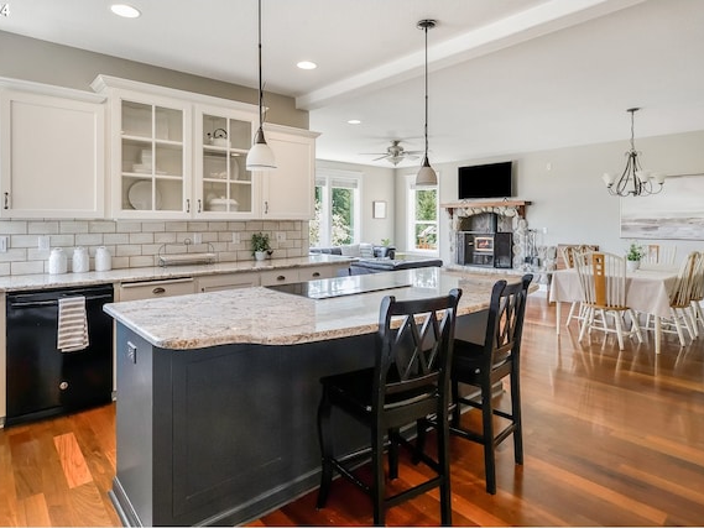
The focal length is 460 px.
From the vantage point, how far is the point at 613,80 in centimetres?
435

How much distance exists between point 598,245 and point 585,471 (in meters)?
6.17

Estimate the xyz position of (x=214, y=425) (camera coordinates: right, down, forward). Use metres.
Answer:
(-0.56, 0.66, 1.87)

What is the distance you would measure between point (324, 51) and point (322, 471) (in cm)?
304

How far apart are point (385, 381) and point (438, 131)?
5577 mm

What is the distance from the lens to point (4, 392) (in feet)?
9.23

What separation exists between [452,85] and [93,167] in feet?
10.8

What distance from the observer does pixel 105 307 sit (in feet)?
6.88

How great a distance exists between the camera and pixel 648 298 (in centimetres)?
456

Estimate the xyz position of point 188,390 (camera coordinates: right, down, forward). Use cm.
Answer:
(-64, 49, 179)

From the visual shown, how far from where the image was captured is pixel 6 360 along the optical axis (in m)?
2.80

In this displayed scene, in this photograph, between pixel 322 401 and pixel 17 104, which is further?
pixel 17 104

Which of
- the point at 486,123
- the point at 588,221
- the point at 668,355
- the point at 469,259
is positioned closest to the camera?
the point at 668,355

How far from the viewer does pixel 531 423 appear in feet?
9.72

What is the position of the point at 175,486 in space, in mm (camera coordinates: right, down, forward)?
(-685, 861, 1777)

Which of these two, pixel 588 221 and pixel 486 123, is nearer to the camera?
pixel 486 123

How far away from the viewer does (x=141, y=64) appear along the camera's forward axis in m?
3.88

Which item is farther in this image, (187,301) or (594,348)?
(594,348)

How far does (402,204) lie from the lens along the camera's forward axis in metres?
10.9

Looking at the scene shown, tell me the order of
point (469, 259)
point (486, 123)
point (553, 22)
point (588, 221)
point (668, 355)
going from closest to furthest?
point (553, 22) < point (668, 355) < point (486, 123) < point (588, 221) < point (469, 259)

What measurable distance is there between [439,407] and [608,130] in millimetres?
6234

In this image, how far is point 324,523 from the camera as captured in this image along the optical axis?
1.96m

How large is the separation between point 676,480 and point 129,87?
13.9ft
